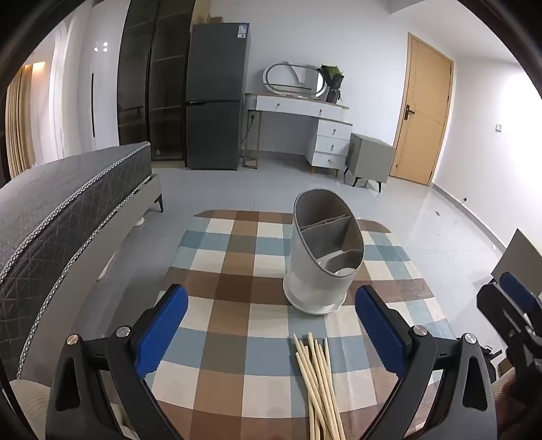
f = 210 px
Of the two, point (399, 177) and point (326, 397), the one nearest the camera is point (326, 397).
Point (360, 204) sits 155.2 centimeters from the camera.
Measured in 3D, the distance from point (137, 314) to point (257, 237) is 55.9 centimeters.
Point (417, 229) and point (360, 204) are 51.0 centimeters apart.
